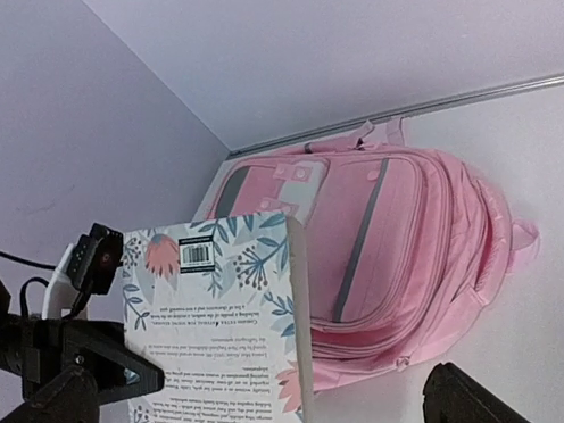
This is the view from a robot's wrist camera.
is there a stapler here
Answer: No.
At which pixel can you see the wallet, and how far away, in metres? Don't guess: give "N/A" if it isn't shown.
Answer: N/A
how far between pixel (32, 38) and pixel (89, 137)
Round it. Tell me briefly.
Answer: approx 0.24 m
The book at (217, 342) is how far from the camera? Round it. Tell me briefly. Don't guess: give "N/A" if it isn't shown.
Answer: 0.24 m from the camera.
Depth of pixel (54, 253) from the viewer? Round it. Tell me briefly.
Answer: I'd estimate 0.63 m.
